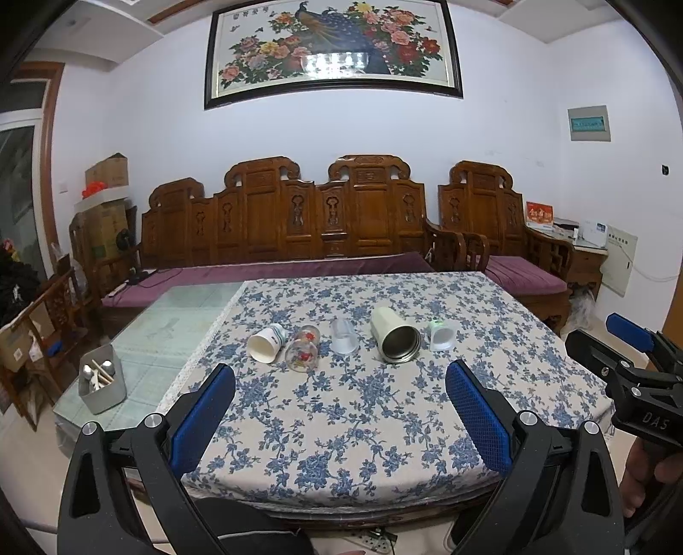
### what is distance between point <414, 347> and the flowered tablecloth at <342, 427>
Answer in a sentence.
The Euclidean distance from point <414, 347> to the flowered tablecloth at <342, 427> measures 24.4 centimeters.

### Report the point-to-point distance between point <464, 161> and point <396, 178>. Answer in a sentence.
The vector from point <464, 161> to point <396, 178> has a length of 50.9 centimeters.

### What's the difference between how far point <352, 216> is and how far point <294, 312> is from the camera? Answer in a sentence.
Along the optical axis, point <352, 216> is offset behind point <294, 312> by 83.3 centimeters.

